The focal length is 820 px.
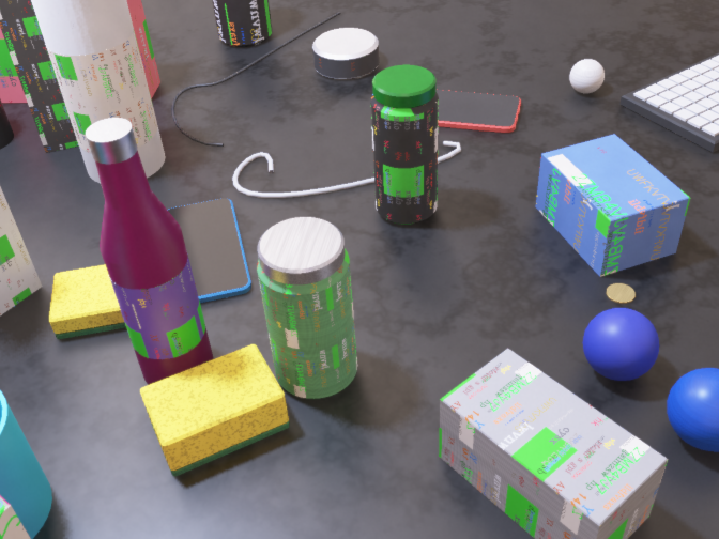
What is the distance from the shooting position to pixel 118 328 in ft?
2.37

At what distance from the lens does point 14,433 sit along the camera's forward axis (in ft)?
1.76

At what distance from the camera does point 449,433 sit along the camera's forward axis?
574 millimetres

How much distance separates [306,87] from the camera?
103.6 centimetres

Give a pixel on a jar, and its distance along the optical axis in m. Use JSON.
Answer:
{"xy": [404, 143], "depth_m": 0.745}

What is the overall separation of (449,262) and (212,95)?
17.11 inches

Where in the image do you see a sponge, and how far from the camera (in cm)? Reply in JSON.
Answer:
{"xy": [215, 409], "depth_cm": 59.9}

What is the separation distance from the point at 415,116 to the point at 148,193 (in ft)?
0.88

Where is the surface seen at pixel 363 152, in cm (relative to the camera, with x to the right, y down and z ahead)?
(0.4, -13.1, 91.7)

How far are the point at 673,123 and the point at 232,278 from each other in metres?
0.52

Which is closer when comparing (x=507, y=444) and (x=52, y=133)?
(x=507, y=444)

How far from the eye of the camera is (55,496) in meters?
0.60

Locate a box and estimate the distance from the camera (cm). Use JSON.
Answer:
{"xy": [547, 455], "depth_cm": 52.3}

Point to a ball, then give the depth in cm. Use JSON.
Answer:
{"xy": [712, 410], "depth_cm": 56.2}

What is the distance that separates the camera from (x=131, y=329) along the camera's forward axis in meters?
0.63

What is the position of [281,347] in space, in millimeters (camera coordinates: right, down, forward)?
(-59, 59, 617)

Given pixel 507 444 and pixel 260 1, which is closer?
pixel 507 444

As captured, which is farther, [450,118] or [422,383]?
[450,118]

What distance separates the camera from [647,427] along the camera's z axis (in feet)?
2.02

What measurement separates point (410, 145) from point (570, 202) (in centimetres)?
15.7

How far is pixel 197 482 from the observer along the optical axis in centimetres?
59.9
